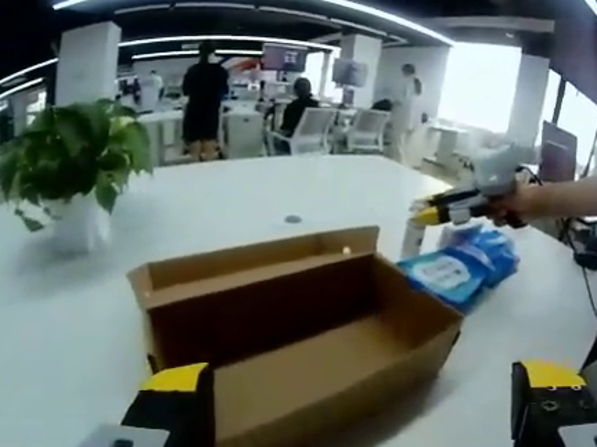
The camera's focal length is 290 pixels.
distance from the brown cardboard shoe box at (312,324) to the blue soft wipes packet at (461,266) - 10.8 inches
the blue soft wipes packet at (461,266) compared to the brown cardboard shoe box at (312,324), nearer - the brown cardboard shoe box
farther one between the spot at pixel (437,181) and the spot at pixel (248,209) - the spot at pixel (437,181)
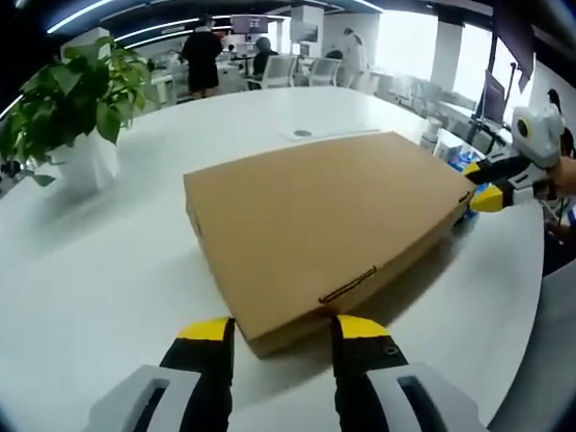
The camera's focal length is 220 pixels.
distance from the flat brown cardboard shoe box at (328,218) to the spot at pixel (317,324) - 2.6 inches
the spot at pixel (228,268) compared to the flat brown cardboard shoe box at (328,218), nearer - the spot at pixel (228,268)
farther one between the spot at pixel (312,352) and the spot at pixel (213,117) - the spot at pixel (213,117)
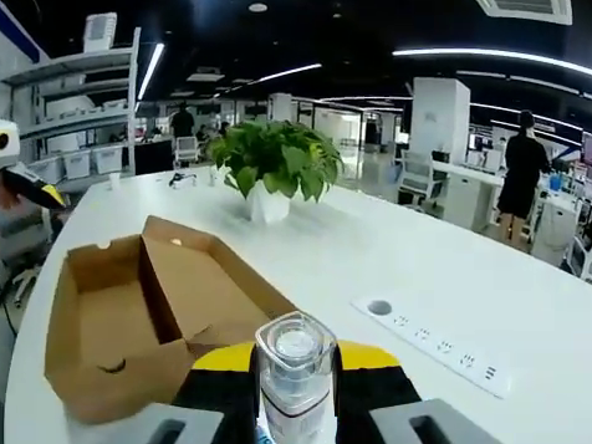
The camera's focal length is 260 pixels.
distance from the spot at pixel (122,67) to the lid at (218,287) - 110.9 inches
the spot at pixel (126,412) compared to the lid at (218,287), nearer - the spot at pixel (126,412)
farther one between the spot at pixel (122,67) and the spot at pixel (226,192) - the spot at pixel (122,67)
